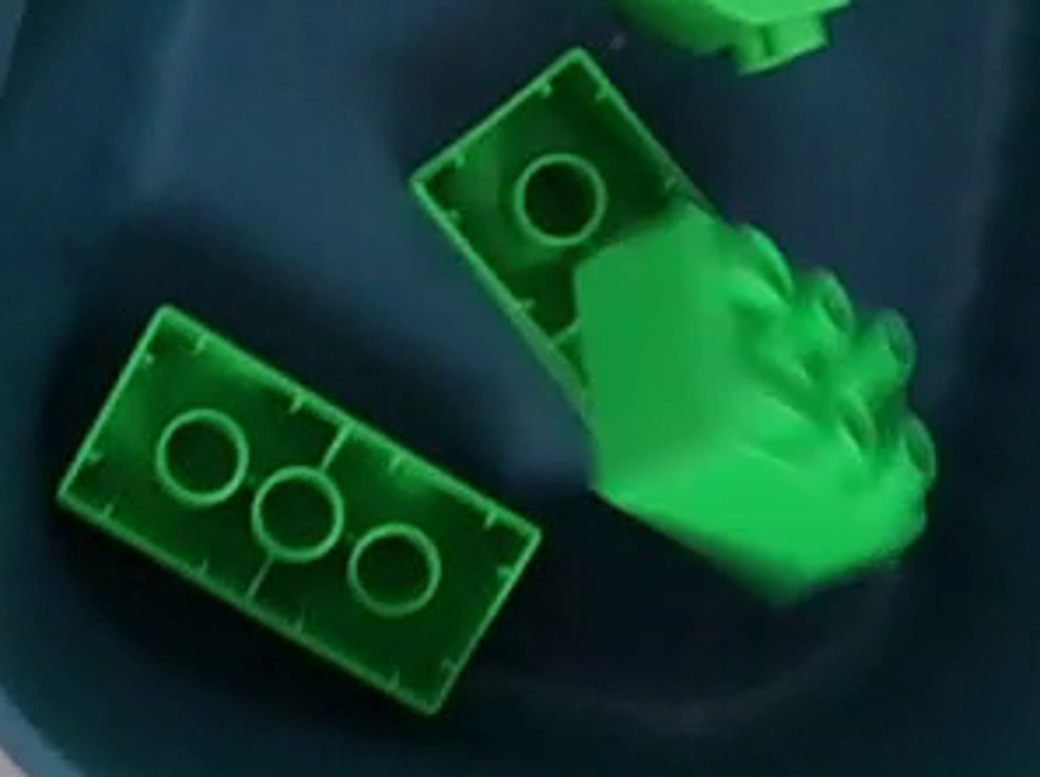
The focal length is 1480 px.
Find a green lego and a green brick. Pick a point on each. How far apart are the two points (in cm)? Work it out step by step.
Green lego: at (211, 467), depth ≈ 20.4 cm
Green brick: at (562, 169), depth ≈ 21.4 cm
Gap across the image ≈ 6.6 cm
Depth gap = 21.4 - 20.4 = 1.0 cm
Total distance = sqrt(gap across the image^2 + depth gap^2) = sqrt(6.6^2 + 1.0^2) = 6.7 cm
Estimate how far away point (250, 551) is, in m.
0.206
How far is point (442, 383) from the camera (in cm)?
22.8
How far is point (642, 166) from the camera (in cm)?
21.6
